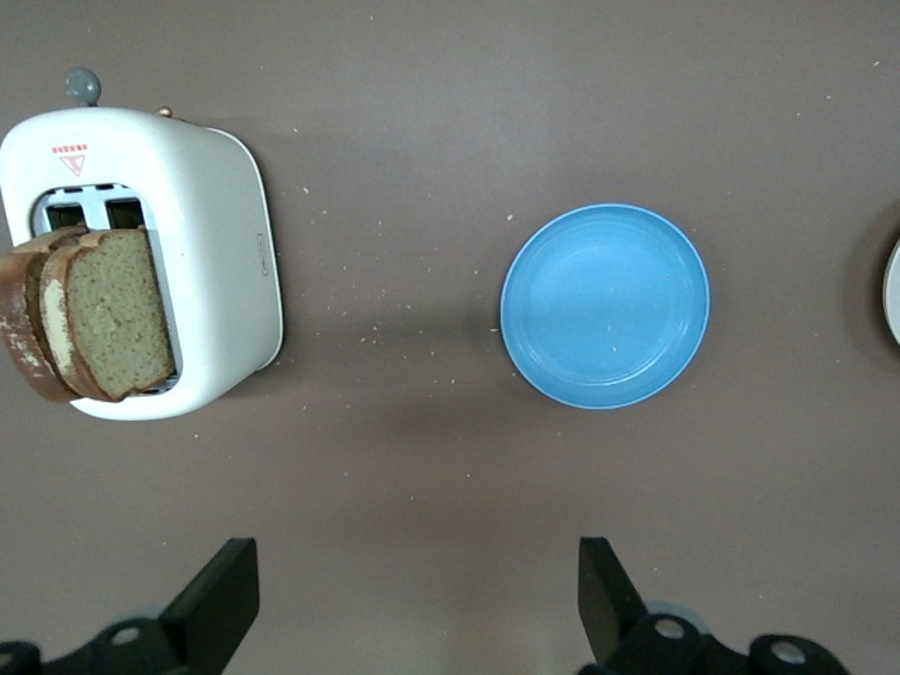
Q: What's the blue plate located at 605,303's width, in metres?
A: 0.199 m
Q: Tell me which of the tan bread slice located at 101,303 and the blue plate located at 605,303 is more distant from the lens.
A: the blue plate
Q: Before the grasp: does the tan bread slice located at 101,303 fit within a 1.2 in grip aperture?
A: nope
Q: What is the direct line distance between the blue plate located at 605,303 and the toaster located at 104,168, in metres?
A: 0.427 m
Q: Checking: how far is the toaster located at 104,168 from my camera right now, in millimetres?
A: 362 mm
